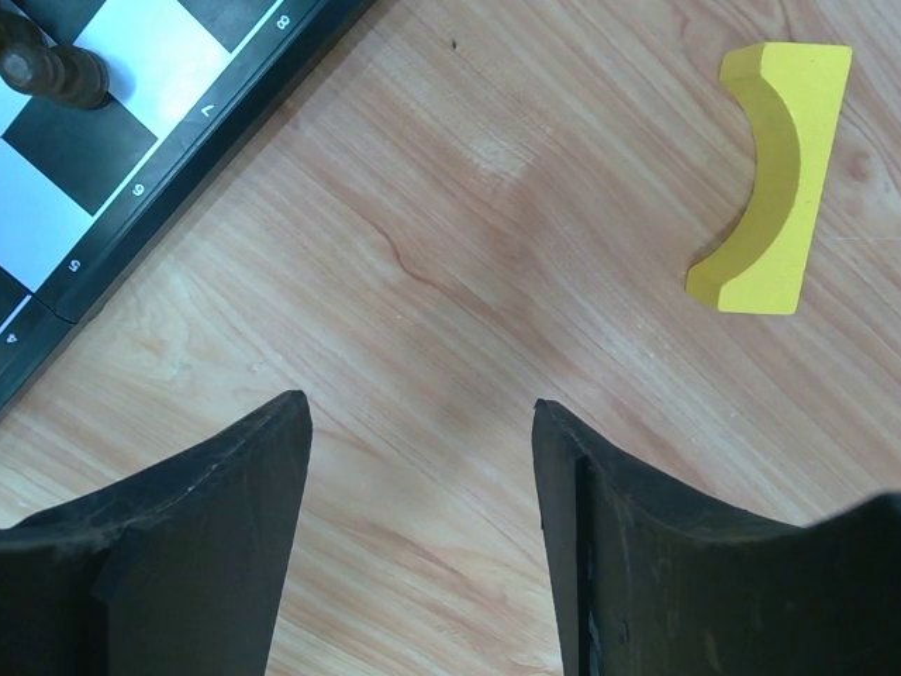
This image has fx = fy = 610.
What's the spacing between the jaw tips and the board at x=20, y=193, in centimeters?
13.4 centimetres.
